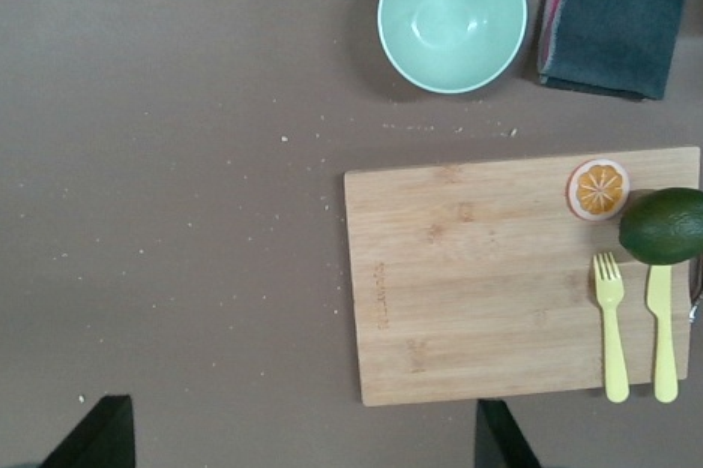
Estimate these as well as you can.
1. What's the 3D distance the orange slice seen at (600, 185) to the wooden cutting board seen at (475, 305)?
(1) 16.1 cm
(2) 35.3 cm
1
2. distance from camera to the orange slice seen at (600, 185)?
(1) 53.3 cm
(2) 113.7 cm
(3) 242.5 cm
1
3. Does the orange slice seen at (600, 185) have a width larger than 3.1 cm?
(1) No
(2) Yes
2
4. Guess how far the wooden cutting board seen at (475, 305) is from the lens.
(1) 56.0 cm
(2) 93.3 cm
1
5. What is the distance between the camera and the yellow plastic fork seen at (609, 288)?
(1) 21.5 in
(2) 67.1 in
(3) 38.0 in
1
